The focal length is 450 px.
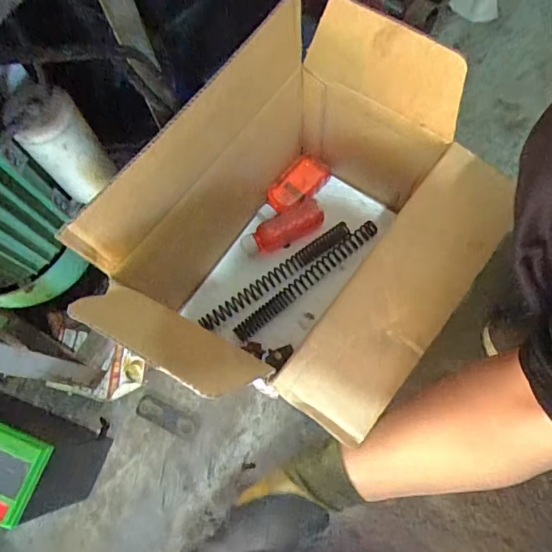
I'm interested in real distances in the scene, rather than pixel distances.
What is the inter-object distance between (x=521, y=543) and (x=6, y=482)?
578mm

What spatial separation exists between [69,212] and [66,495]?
0.34 metres

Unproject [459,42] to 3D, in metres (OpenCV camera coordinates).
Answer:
(0.304, -0.386, 0.750)

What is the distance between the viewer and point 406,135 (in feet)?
1.68

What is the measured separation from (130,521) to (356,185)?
0.54 meters

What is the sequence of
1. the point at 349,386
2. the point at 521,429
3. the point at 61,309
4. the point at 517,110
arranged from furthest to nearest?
the point at 517,110, the point at 61,309, the point at 349,386, the point at 521,429

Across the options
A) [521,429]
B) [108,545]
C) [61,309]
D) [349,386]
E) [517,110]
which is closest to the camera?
[521,429]

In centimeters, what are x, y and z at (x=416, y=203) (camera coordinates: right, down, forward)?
(14.0, -7.2, 45.1)

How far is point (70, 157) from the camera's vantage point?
39.6 cm

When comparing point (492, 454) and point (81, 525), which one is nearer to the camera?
point (492, 454)

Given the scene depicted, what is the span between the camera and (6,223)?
15.84 inches

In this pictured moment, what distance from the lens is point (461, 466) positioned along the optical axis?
1.169ft

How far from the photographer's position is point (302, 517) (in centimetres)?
41.9

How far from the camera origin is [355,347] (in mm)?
414

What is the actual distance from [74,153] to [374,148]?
0.35 m

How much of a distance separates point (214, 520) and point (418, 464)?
303 mm

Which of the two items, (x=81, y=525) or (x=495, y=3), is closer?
(x=81, y=525)

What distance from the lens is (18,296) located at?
48.5 cm

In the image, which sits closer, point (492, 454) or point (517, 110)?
point (492, 454)

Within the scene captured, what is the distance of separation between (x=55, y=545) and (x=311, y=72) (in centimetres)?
65.2

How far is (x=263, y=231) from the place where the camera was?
24.39 inches

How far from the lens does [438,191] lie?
45.4 cm

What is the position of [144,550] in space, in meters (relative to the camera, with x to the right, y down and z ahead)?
(-0.161, 0.336, 0.555)
